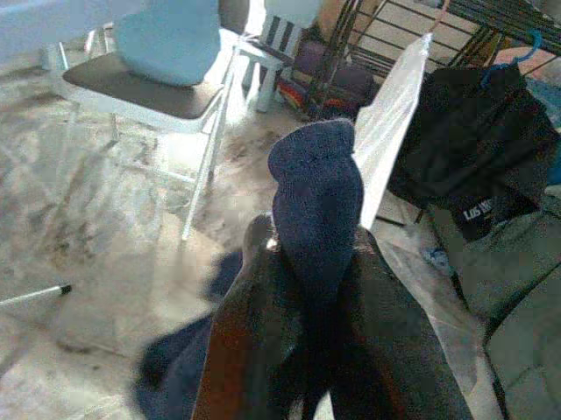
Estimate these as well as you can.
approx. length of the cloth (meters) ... 0.034
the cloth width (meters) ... 0.016
